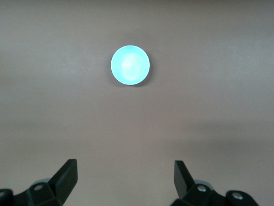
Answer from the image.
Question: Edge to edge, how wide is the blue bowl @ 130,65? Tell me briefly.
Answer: Looks like 12.2 cm.

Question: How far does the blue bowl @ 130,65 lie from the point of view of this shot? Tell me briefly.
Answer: 54.6 cm or so.

